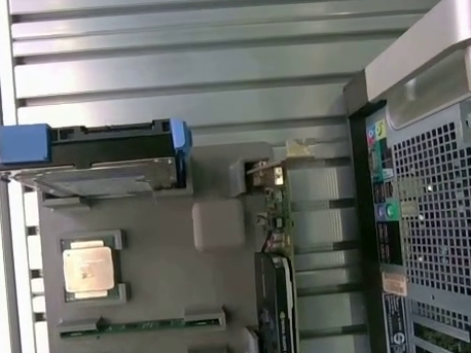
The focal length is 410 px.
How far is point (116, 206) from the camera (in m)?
0.367
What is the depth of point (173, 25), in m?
0.382
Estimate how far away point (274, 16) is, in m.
0.385
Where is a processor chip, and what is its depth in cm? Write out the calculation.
Location: (86, 266)
Edges: (63, 273), (114, 269)
Size in the image = sqrt((114 - 63)^2 + (273 - 269)^2) = 51 px
Physical size: about 4.4 cm
Distance from the camera = focal length * physical size / size in the image = 410 * 4.4 / 51 = 35.4 cm
